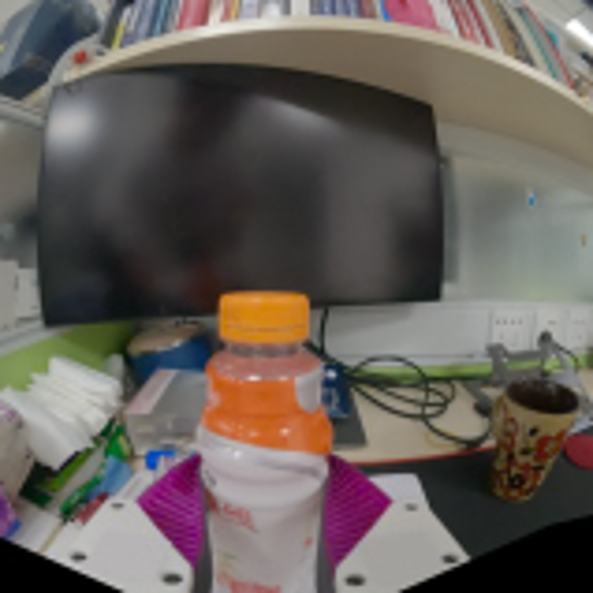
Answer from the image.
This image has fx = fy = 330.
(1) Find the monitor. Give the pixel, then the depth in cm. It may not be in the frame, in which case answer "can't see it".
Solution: <236, 188>, 36.5 centimeters
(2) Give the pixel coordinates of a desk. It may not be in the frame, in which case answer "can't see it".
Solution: <408, 434>
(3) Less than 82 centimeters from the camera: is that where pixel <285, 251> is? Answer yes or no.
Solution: Yes
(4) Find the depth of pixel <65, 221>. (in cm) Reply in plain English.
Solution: Measured from the camera, pixel <65, 221> is 30.6 centimeters away.
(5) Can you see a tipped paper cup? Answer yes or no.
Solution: No
